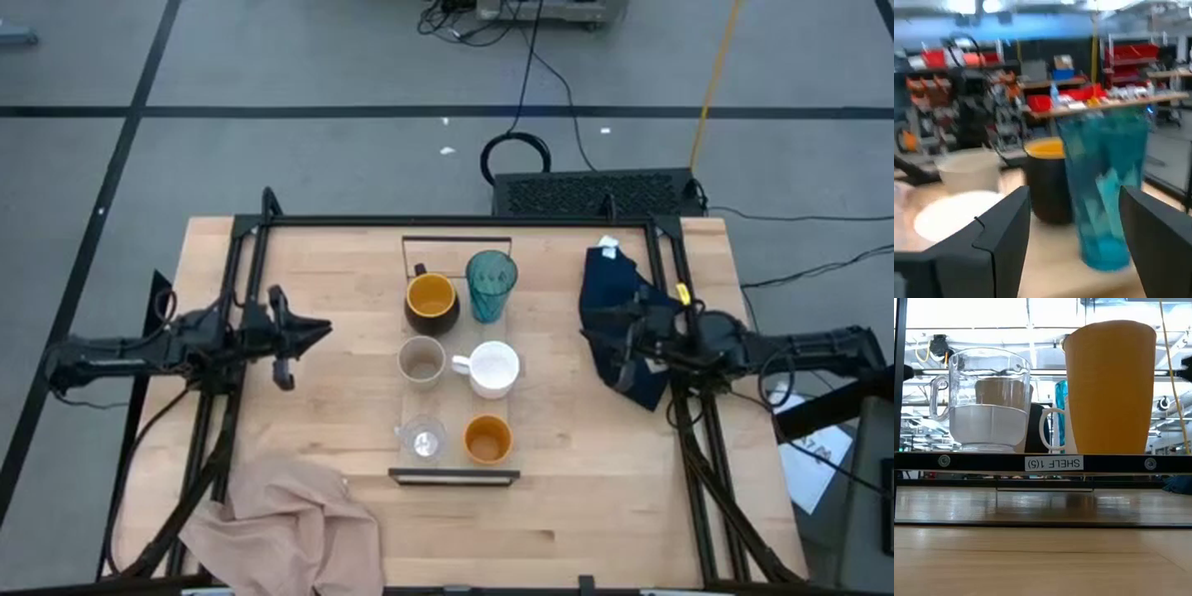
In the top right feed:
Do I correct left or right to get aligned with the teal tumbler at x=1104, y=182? right
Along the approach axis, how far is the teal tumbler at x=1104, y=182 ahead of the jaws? 5.1 inches.
